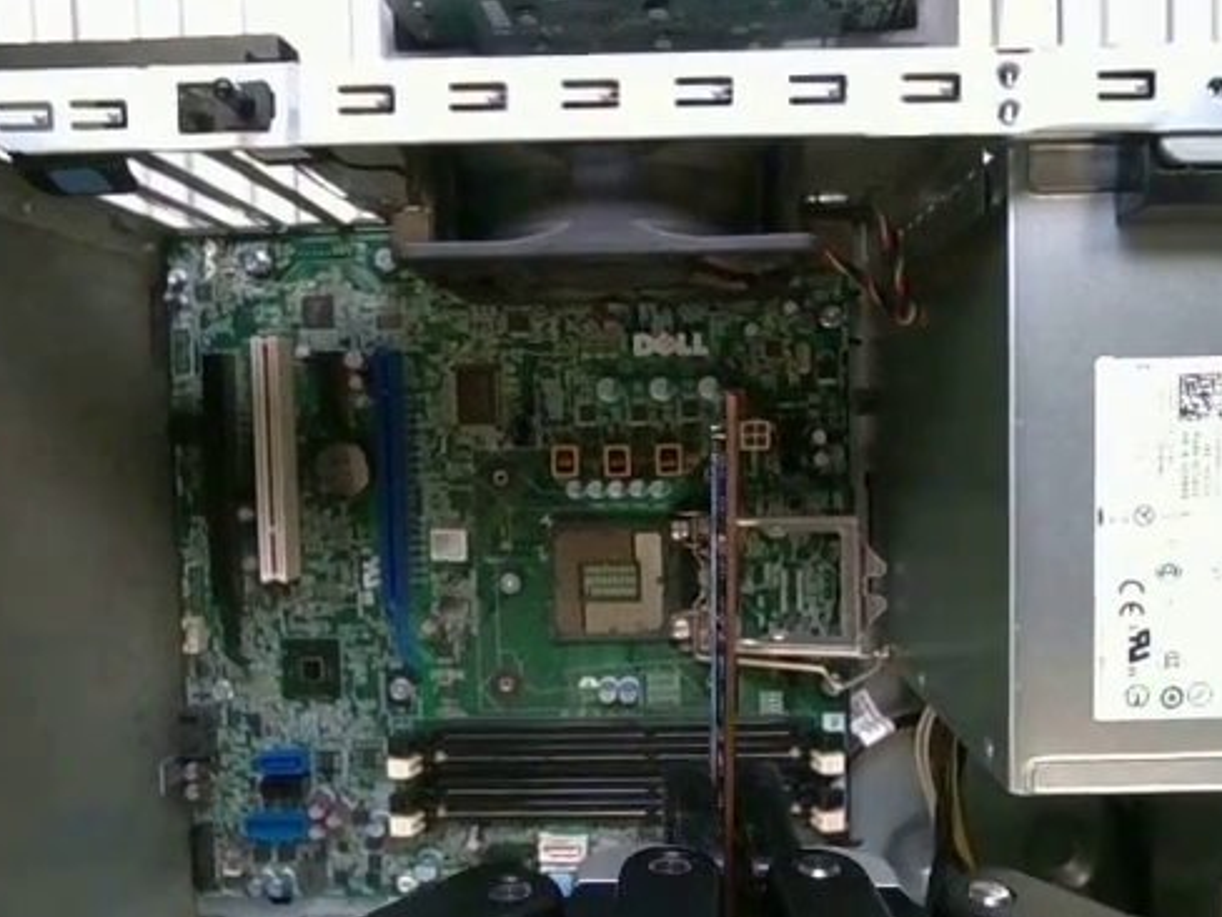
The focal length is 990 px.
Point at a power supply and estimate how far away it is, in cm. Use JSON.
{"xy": [1188, 537], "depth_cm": 21.0}
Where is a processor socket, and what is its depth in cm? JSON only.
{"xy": [604, 585], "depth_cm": 35.8}
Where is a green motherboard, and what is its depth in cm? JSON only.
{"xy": [477, 412], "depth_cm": 35.4}
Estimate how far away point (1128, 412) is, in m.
0.209
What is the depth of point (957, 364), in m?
0.248
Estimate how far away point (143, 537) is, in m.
0.343
